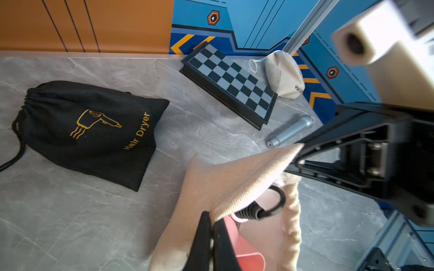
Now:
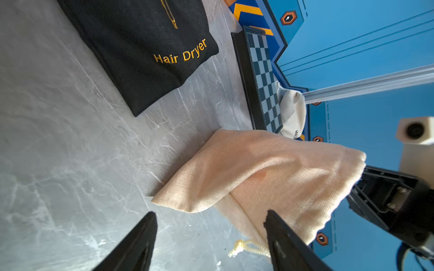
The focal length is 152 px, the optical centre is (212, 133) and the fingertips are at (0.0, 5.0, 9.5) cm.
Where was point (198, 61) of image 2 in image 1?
[152, 127]
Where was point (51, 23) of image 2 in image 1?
[68, 178]
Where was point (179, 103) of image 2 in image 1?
[164, 157]
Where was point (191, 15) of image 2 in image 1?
[128, 107]
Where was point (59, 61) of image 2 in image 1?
[81, 194]
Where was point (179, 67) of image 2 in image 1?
[142, 141]
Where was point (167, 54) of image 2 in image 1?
[129, 142]
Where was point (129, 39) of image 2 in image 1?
[103, 153]
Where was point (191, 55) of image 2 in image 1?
[142, 130]
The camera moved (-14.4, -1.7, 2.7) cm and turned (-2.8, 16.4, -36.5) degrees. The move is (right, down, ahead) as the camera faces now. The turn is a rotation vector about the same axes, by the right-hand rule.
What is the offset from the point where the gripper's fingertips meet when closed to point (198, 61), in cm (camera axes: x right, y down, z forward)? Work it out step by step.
In image 1: (152, 127)
Lens distortion: small
With the camera's turn undone = (152, 127) rotated by (2.8, -16.4, 36.5) degrees = (118, 63)
Parallax in x = 118 - 198 = -80 px
Pixels from centre = 118 - 212 = -94 px
Depth = (focal length · move right - pixels from centre · move ahead) / parallax = (152 · (-14.4) - (-94) · 2.7) / (-80) = (-2188.8 - (-253.8)) / (-80) = -1935 / (-80) = 24.2 cm
Right of the camera ≈ -2.2 cm
Down from the camera ≈ -10.7 cm
From the fingertips = (right, down, depth) - fingertips = (-2.2, -10.7, 24.2) - (0.0, 5.0, 9.5) = (-2.2, -15.7, 14.7) cm
Between the fingers? no
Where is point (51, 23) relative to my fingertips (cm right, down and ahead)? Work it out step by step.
In image 1: (68, 178)
Lens distortion: small
With the camera's turn undone = (68, 178) rotated by (2.8, -16.4, 36.5) degrees = (-44, 34)
Parallax in x = -44 - 51 = -95 px
Pixels from centre = -44 - 212 = -256 px
Depth = (focal length · move right - pixels from centre · move ahead) / parallax = (152 · (-14.4) - (-256) · 2.7) / (-95) = (-2188.8 - (-691.2)) / (-95) = -1497.6 / (-95) = 15.8 cm
Right of the camera ≈ -16.8 cm
Down from the camera ≈ -10.8 cm
From the fingertips = (right, down, depth) - fingertips = (-16.8, -10.8, 15.8) - (0.0, 5.0, 9.5) = (-16.8, -15.8, 6.3) cm
Between the fingers? no
